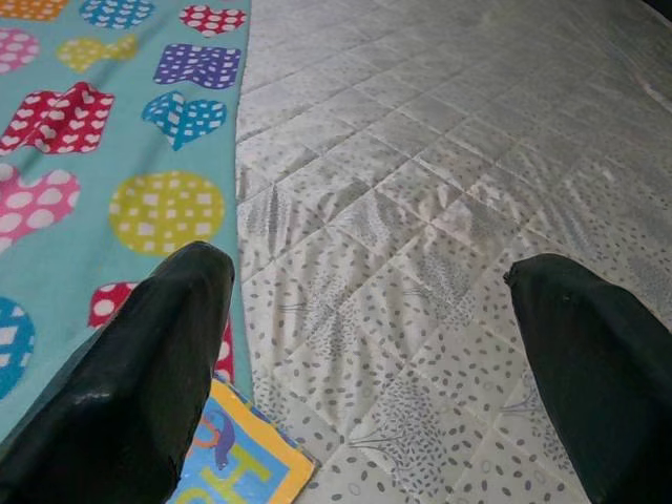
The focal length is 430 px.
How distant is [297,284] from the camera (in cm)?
48.4

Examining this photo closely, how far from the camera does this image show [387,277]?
1.668 feet

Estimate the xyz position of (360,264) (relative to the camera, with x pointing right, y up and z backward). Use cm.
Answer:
(2.8, -1.8, -51.5)

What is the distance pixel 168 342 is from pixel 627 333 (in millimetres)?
71

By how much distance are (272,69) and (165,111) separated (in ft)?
0.735

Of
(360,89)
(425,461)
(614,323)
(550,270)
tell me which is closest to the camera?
(614,323)

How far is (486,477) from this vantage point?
15.03 inches

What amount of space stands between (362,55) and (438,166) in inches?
13.27

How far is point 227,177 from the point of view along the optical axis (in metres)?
0.566

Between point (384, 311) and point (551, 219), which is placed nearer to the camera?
point (384, 311)

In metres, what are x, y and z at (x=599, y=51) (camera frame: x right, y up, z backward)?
(0.645, 0.488, -1.058)

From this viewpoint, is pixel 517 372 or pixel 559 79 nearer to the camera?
pixel 517 372

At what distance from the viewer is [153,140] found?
58.9cm

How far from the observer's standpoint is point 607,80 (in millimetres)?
963

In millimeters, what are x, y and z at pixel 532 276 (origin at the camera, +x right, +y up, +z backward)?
(43, -6, -94)

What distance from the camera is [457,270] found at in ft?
1.741

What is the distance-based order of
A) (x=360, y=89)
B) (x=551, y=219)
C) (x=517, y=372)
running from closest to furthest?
1. (x=517, y=372)
2. (x=551, y=219)
3. (x=360, y=89)

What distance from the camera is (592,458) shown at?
0.073m

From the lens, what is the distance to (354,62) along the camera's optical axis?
2.704 ft

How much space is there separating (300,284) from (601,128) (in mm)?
692

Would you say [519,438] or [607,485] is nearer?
[607,485]

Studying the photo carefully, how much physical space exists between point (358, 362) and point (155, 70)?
575 mm

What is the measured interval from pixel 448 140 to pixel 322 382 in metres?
0.469
